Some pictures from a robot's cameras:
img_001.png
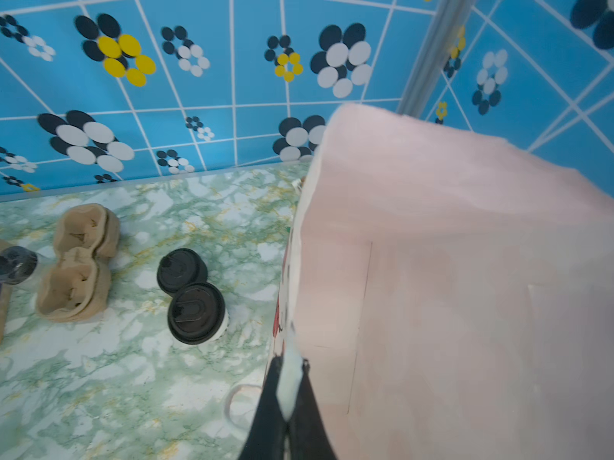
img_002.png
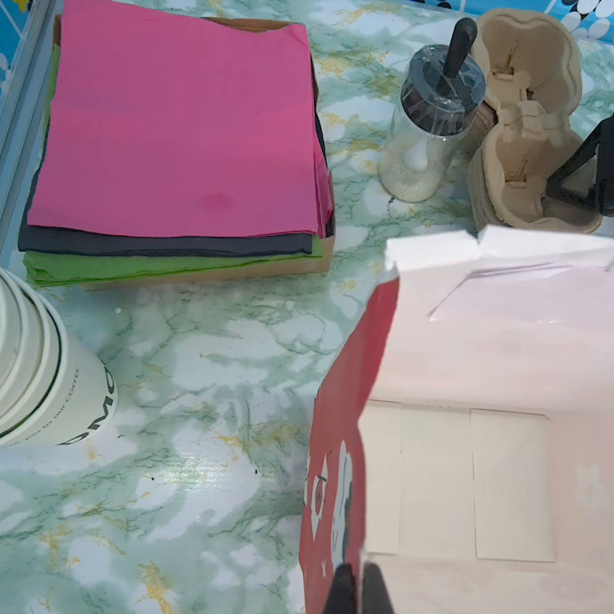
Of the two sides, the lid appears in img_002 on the right.
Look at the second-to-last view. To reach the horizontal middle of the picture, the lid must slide right.
